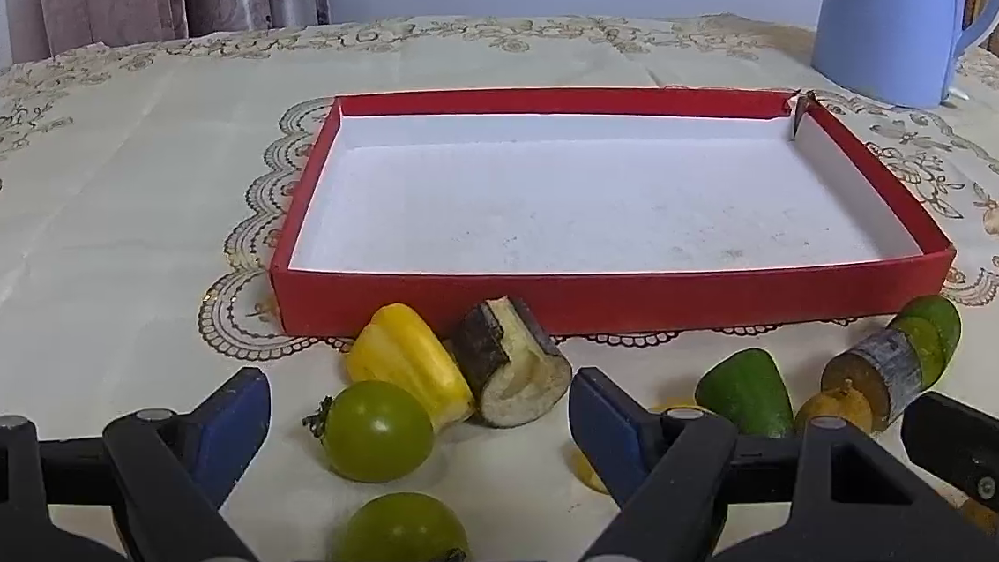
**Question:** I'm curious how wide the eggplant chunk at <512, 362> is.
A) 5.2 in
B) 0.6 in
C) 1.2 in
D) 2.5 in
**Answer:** C

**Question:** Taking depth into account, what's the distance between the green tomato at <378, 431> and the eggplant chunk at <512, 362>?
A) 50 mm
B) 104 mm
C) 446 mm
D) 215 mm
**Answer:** A

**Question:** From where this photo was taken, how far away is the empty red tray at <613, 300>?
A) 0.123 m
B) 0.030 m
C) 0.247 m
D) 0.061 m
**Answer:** C

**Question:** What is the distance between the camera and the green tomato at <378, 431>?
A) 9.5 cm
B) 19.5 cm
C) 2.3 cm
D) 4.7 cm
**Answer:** B

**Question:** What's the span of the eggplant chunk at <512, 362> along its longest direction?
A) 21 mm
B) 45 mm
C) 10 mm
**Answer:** B

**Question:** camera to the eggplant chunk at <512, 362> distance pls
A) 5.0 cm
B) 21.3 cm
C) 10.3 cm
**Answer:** B

